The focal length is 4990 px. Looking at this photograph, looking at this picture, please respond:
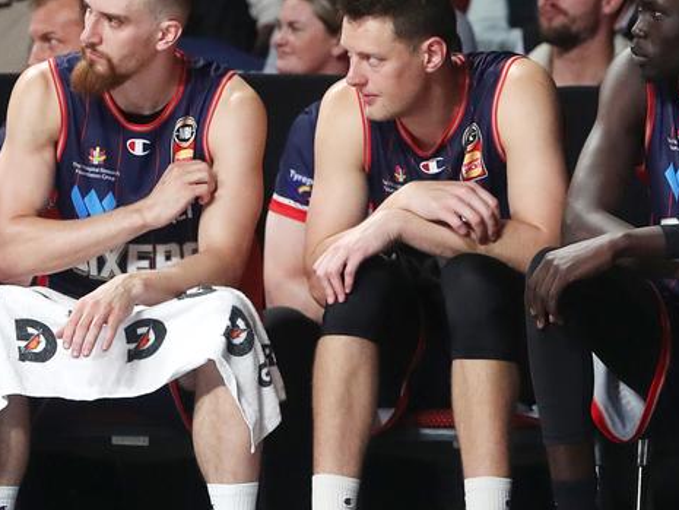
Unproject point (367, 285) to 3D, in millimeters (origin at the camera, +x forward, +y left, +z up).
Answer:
(11448, -64, -70)

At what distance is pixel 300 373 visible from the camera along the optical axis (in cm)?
1207

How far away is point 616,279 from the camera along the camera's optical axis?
36.8 ft

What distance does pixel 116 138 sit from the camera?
40.6ft

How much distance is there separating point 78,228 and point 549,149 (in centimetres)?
114

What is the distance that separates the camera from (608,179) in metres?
11.7

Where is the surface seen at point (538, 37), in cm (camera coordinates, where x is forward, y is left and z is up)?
(1637, -65, 71)

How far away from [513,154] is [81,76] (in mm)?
1146

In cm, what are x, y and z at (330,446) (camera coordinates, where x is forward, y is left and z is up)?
(1134, 2, -43)

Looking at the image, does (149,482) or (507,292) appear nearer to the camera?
(507,292)

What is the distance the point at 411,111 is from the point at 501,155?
243 mm

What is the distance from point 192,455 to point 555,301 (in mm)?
1730

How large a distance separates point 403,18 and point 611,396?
108cm

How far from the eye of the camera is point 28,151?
40.3 ft

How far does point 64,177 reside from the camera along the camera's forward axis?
12389 mm

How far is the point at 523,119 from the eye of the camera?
11.9m

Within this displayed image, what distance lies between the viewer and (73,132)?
12.4 metres

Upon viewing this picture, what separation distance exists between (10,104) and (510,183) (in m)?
1.33

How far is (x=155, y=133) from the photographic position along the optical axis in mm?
12341
